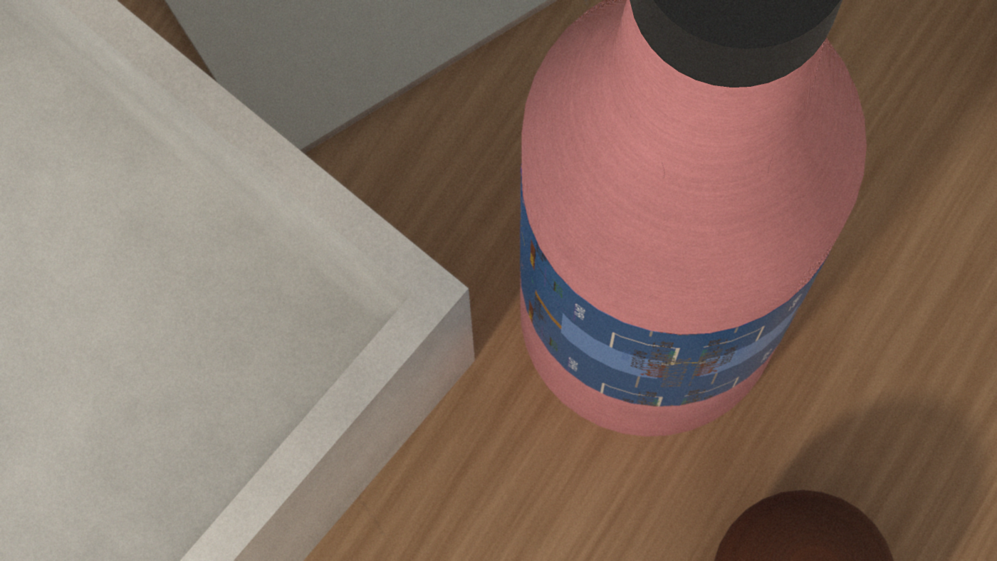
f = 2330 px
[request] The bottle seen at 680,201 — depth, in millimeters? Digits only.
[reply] 373
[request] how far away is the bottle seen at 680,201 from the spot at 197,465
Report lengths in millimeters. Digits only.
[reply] 192
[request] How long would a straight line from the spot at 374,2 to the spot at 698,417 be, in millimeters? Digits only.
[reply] 126
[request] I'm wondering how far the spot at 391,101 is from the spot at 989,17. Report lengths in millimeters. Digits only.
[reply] 144
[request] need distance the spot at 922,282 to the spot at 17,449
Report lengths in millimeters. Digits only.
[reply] 212
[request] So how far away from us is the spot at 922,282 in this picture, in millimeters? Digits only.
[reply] 542
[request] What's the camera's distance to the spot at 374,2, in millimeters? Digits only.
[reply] 553
